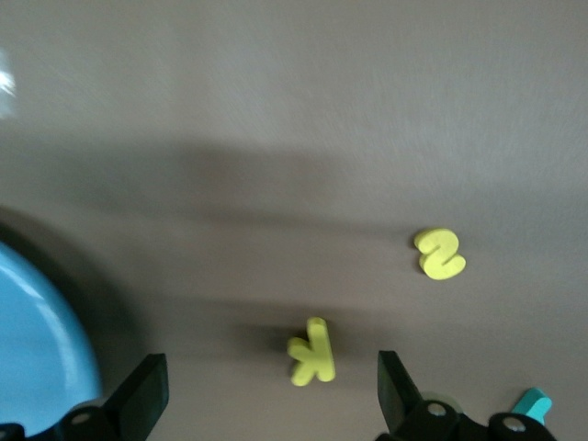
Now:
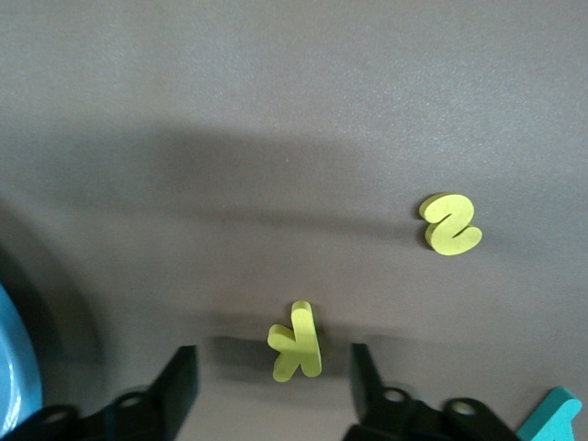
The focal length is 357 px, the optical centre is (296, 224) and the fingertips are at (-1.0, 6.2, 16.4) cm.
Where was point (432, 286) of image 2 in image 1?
[425, 304]
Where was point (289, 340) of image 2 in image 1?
[307, 351]
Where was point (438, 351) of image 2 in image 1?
[432, 358]
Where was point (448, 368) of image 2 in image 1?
[441, 373]
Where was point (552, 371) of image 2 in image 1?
[527, 375]
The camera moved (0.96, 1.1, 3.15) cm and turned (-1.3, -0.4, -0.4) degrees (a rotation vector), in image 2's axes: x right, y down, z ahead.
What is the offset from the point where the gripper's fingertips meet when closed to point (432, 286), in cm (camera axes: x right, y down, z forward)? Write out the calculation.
Same point in image 1: (425, 304)
Lens distortion: small
Corrected for the turn = (425, 304) rotated by (1.3, 0.4, 0.4) degrees = (427, 297)
Shift in y = 297 - 286 = 11 px
Pixels from centre = 297 - 224 = 73 px
Depth = (focal length * move down - pixels from centre * move ahead) / shift = (357 * 1.1 - 73 * 3.15) / 11 = (392.7 - 229.95) / 11 = 162.75 / 11 = 14.8 cm
Right of the camera = (x - centre x) * depth / focal length = (432 - 296) * 14.8 / 357 = 5.6 cm
Down from the camera = (y - centre y) * depth / focal length = (286 - 224) * 14.8 / 357 = 2.6 cm
From the fingertips = (right, down, depth) - fingertips = (5.6, 2.6, 14.8) - (-1.0, 6.2, 16.4) = (6.6, -3.6, -1.6) cm
Between the fingers? no
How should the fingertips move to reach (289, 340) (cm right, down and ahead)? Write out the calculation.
Same point in image 1: (307, 351)
Lens distortion: small
Corrected for the turn = (307, 351) rotated by (1.3, 0.4, 0.4) degrees = (309, 342)
Shift in x = 309 - 289 = 20 px
Pixels from centre = 309 - 296 = 13 px
Depth = (focal length * move right - pixels from centre * move ahead) / shift = (357 * 0.96 - 13 * 3.15) / 20 = (342.72 - 40.95) / 20 = 301.77 / 20 = 15.1 cm
Right of the camera = (x - centre x) * depth / focal length = (289 - 296) * 15.1 / 357 = -0.3 cm
Down from the camera = (y - centre y) * depth / focal length = (340 - 224) * 15.1 / 357 = 4.9 cm
From the fingertips = (right, down, depth) - fingertips = (-0.3, 4.9, 15.1) - (-1.0, 6.2, 16.4) = (0.7, -1.3, -1.3) cm
Between the fingers? maybe
